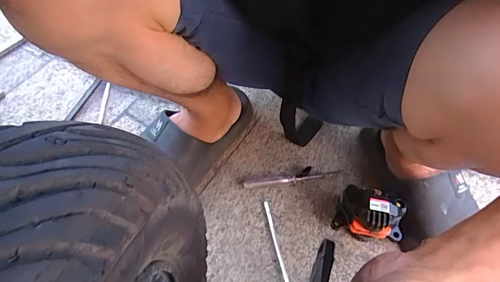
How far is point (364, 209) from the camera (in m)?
0.483
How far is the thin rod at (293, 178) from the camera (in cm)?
57.5
